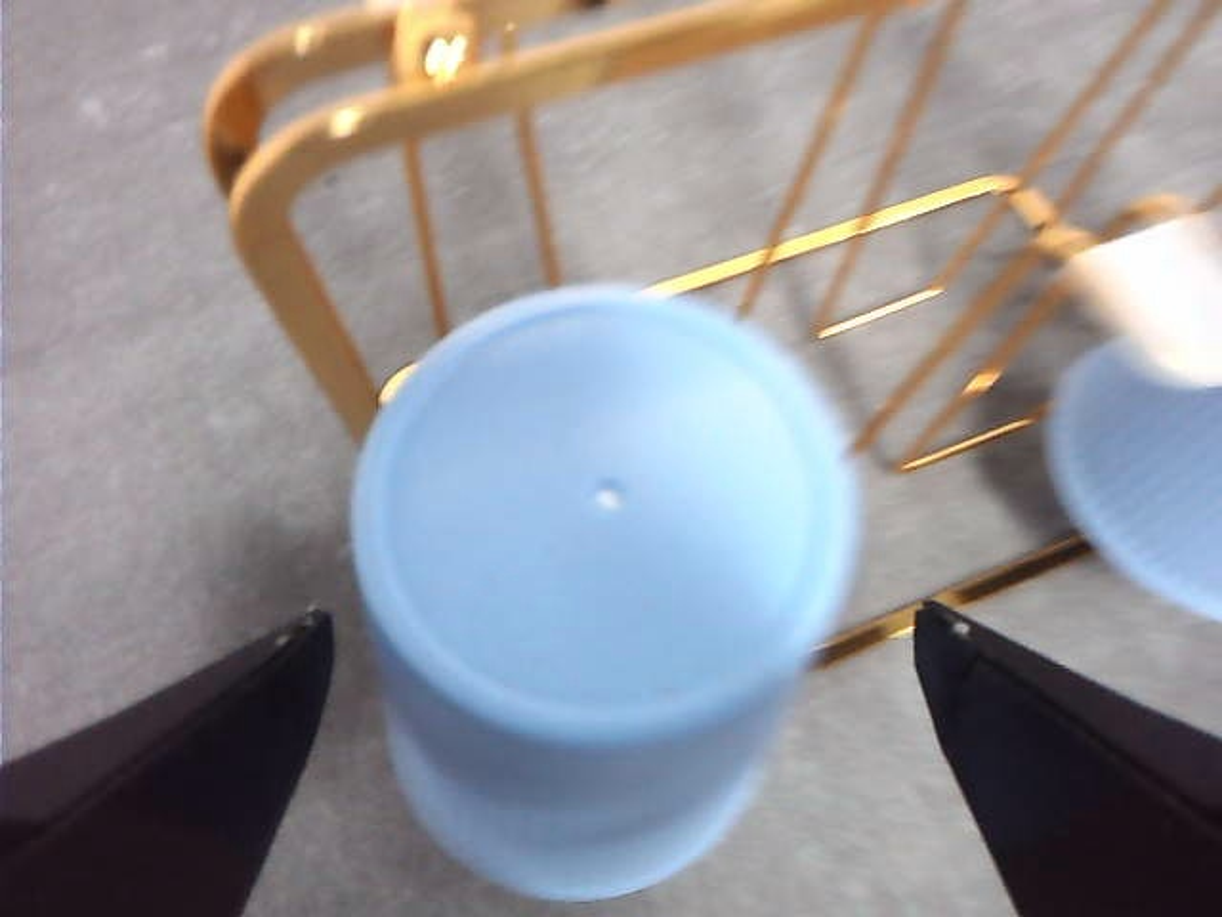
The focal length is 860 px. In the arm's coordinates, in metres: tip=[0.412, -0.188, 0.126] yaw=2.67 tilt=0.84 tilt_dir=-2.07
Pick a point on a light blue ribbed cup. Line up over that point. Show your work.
Light blue ribbed cup: pixel (604, 501)
Spot straight below the gripper: (624, 635)
Offset right in the image ≈ -0.003 m
Offset up in the image ≈ 0.004 m
Image right, in the arm's axes = (cos(yaw), sin(yaw)) = (cos(2.67), sin(2.67)) = (-0.891, 0.454)
Image up, in the arm's axes = (-sin(yaw), cos(yaw)) = (-0.454, -0.891)
Move = offset right * image right + offset up * image up = -0.003 * (-0.891, 0.454) + 0.004 * (-0.454, -0.891) = (0.001, -0.005) m
Goal = tip + move = (0.412, -0.188) + (0.001, -0.005) = (0.413, -0.193) m
Length of the move = sqrt(0.001^2 + (-0.005)^2) = 0.005 m
Lined up before moving (within 0.02 m)? 0.005 < 0.02, so yes
